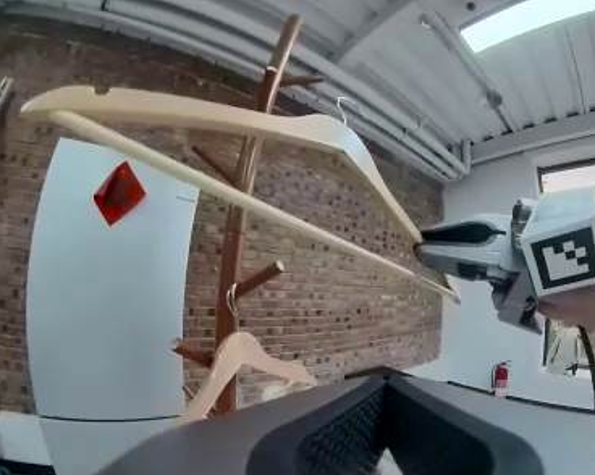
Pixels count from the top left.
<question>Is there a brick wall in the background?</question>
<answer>Yes, there is.</answer>
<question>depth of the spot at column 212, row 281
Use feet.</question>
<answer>approx. 4.7 ft</answer>
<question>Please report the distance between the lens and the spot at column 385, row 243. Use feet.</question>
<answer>approx. 6.8 ft</answer>
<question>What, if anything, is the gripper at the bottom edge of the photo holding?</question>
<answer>The gripper at the bottom edge does not appear to be holding anything.</answer>
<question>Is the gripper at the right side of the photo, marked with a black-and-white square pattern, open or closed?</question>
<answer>It is closed on a wooden hanger.</answer>
